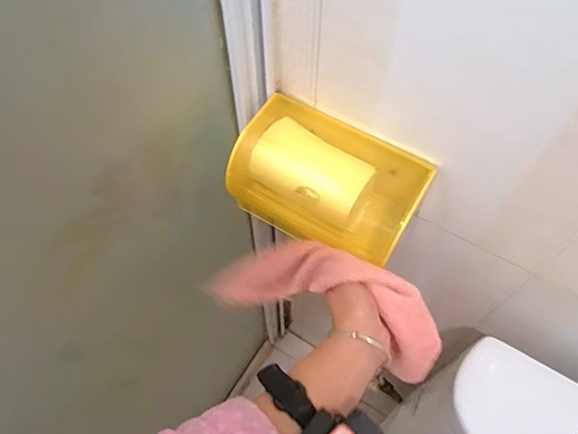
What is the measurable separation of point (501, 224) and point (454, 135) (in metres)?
0.114

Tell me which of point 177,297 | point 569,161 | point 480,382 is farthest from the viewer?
point 480,382

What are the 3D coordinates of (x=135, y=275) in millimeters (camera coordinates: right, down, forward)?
(-163, 62, 503)

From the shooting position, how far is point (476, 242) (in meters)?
0.538

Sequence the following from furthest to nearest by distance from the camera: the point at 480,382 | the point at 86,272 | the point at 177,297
the point at 480,382 > the point at 177,297 > the point at 86,272

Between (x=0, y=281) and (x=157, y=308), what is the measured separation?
188 mm

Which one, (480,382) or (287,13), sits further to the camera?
(480,382)

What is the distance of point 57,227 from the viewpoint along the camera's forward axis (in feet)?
1.322

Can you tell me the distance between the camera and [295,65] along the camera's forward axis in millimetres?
496

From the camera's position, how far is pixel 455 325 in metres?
0.725

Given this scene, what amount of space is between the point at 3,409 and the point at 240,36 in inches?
15.99

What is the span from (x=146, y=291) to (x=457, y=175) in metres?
0.357

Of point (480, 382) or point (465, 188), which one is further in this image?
point (480, 382)

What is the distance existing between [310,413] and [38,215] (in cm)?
27.0

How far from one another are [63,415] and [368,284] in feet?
1.117

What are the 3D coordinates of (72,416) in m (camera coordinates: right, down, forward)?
(-0.227, 0.208, 0.495)

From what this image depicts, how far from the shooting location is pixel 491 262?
617 mm

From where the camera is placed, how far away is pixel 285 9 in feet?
1.456

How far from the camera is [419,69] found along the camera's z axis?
41.4 cm

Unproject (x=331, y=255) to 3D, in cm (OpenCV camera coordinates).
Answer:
(4.4, 3.9, 48.5)

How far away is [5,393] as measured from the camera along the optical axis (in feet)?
1.415

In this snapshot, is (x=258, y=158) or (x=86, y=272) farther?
(x=258, y=158)

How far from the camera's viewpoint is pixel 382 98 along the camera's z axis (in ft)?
1.499
